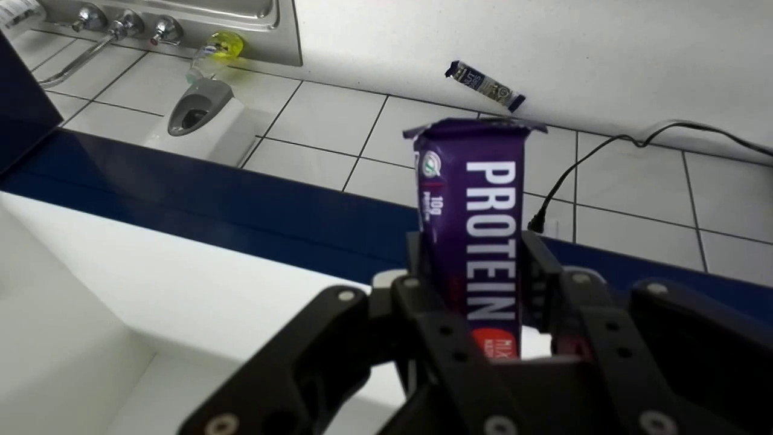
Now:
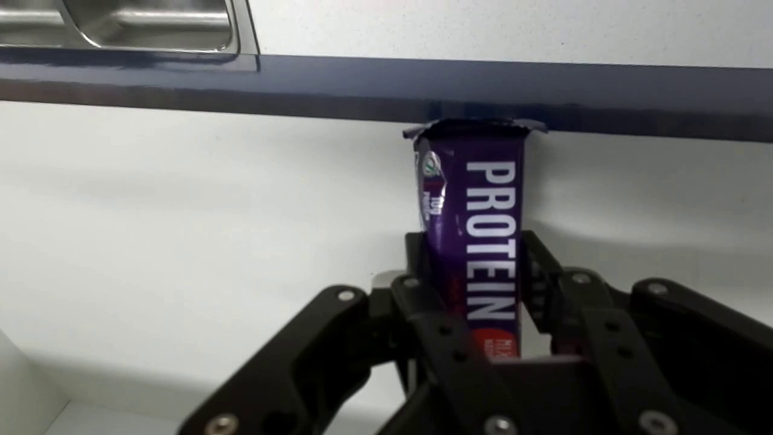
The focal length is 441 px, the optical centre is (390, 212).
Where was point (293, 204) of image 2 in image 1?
hidden
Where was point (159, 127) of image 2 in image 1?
[269, 267]
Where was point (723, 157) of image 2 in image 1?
hidden
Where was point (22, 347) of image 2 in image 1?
[129, 325]
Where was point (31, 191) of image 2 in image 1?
[167, 268]
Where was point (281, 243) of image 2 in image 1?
hidden
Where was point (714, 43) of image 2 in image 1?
[729, 78]
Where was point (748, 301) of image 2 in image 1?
hidden
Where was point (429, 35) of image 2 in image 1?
[462, 33]
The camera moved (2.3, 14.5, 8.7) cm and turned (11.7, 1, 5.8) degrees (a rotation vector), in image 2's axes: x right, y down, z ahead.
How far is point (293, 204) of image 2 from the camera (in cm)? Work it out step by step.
In image 1: hidden, so can't triangulate
Estimated depth ≈ 21.0 cm
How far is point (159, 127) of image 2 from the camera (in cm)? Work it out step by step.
In image 1: (269, 267)
Lens distortion: small
Corrected for the turn = (269, 267) rotated by (-11.7, -1, -5.8) degrees = (265, 376)
Shift in y = 376 - 127 = 249 px
Pixels from centre = 376 - 212 = 164 px
Depth = (focal length × move down - pixels from centre × move ahead) / shift = (441 × 14.5 - 164 × 8.7) / 249 = (6394.5 - 1426.8) / 249 = 4967.7 / 249 = 20.0 cm
